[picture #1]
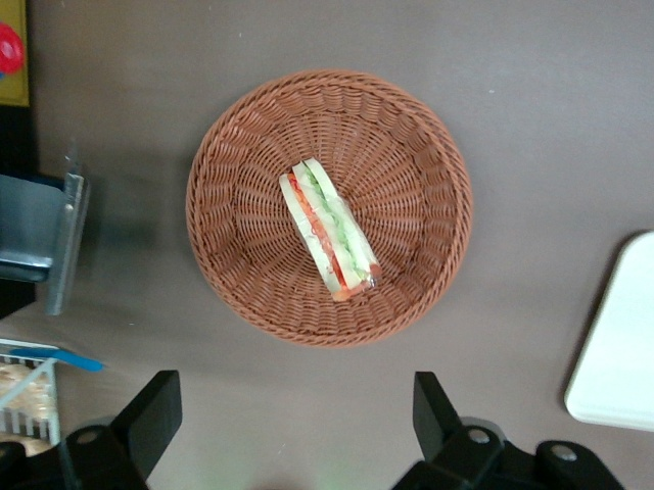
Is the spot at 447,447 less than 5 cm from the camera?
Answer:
No
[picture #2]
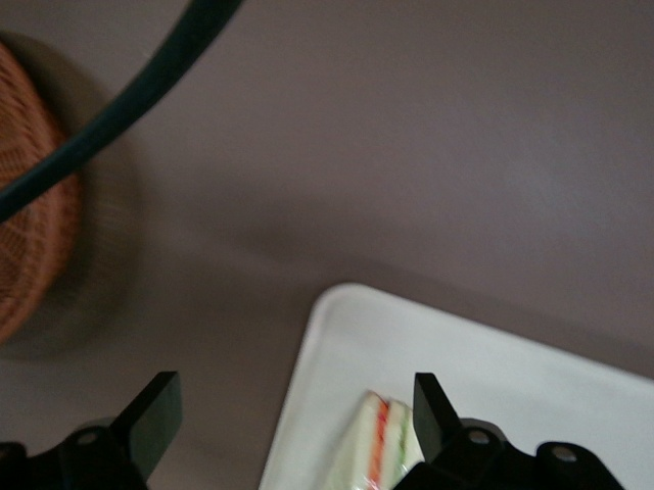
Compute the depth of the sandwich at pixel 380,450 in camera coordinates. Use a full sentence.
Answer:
Measured from the camera, the sandwich at pixel 380,450 is 31.8 cm away.
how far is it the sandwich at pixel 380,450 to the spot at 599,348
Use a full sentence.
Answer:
The sandwich at pixel 380,450 and the spot at 599,348 are 18.4 cm apart.
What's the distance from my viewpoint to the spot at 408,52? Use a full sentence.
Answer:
The range from the camera to the spot at 408,52 is 28.3 cm.
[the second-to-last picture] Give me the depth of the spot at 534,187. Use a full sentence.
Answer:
Measured from the camera, the spot at 534,187 is 44.4 cm away.
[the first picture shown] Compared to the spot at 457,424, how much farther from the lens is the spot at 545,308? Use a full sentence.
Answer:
The front-to-back separation from the spot at 457,424 back to the spot at 545,308 is 37.8 cm.
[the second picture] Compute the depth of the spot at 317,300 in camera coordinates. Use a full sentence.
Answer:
The spot at 317,300 sits 32.3 cm from the camera.
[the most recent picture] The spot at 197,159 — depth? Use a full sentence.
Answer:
Looking through the camera, the spot at 197,159 is about 32.2 cm away.
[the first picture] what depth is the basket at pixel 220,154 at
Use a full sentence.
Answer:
The camera is separated from the basket at pixel 220,154 by 40.3 cm.
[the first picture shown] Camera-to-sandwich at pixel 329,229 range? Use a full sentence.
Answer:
The camera is separated from the sandwich at pixel 329,229 by 37.9 cm.
